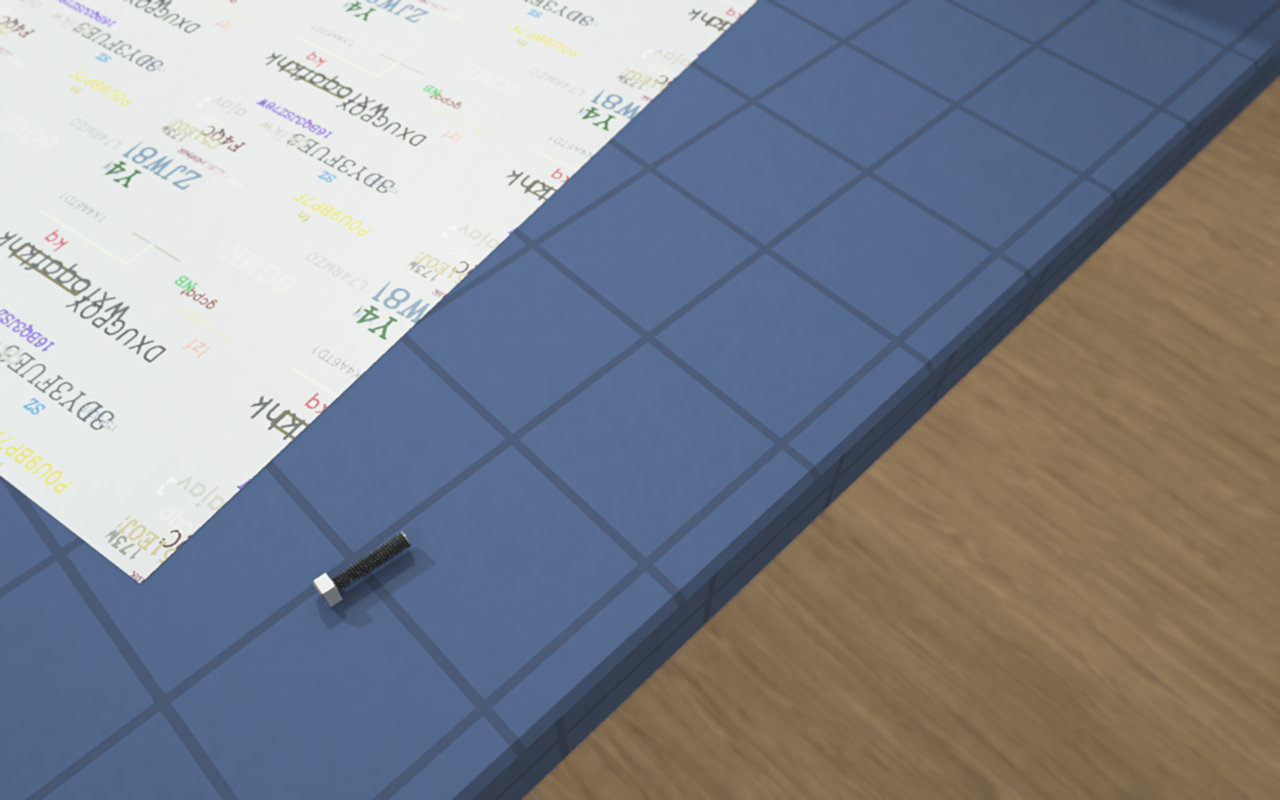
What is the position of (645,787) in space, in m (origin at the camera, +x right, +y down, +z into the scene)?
(0.006, 0.400, 1.012)

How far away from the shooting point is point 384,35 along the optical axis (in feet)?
1.01

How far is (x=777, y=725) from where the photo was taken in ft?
3.45

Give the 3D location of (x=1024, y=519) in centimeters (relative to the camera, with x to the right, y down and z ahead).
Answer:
(47.1, 14.6, 120.0)

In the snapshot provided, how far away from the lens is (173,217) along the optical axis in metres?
0.26

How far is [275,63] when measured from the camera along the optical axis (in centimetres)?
30.0

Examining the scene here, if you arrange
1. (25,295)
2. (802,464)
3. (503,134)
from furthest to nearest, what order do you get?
(503,134) → (25,295) → (802,464)

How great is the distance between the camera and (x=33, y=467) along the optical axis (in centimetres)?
21.6

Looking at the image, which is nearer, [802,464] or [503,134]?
[802,464]

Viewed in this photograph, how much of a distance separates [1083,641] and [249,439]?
1.10m

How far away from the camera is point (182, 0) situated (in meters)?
0.32

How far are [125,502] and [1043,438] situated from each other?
1234mm

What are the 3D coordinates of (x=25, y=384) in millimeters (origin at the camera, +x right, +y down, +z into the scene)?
(-143, -4, 229)

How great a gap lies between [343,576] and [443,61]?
0.17 metres

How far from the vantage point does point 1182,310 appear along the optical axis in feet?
4.59

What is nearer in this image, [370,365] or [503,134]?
[370,365]

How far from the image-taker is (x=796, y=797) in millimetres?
1008

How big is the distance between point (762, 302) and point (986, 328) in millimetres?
58

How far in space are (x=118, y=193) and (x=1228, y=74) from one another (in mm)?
329

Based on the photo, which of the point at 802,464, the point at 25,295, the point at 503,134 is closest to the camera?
the point at 802,464

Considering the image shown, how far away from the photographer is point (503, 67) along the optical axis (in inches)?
11.82

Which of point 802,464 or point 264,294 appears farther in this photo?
point 264,294

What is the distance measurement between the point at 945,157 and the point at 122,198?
22.8 cm
